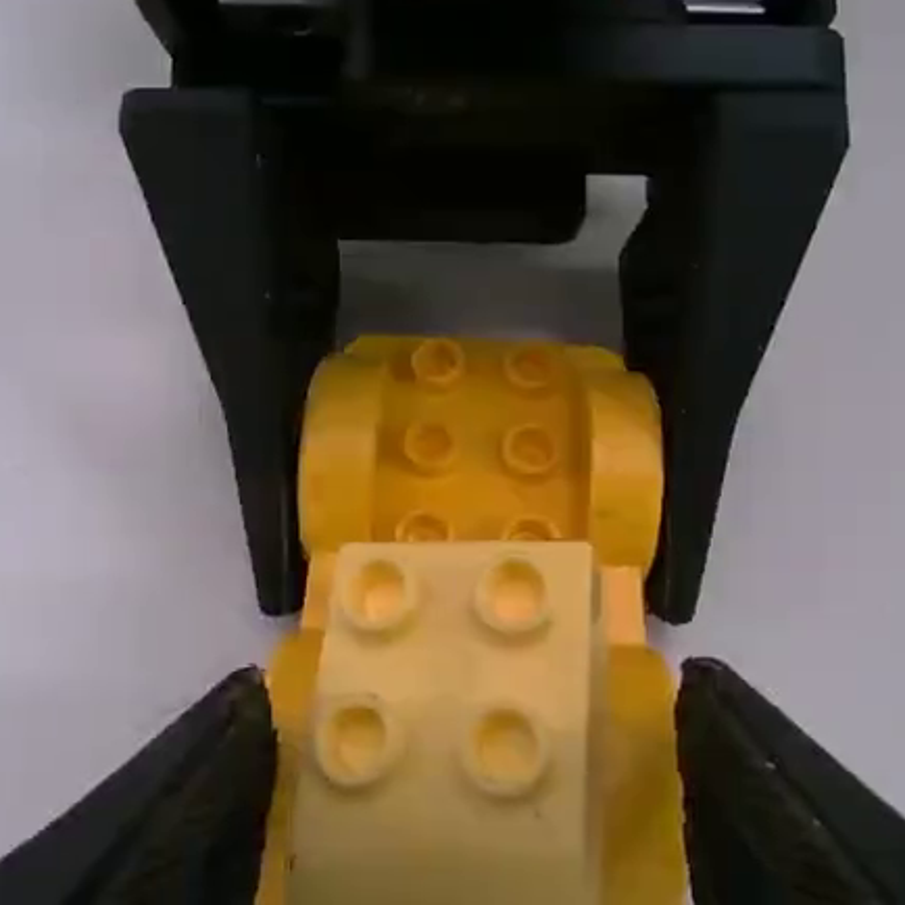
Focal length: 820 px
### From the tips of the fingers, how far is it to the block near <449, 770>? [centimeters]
1.4 centimeters

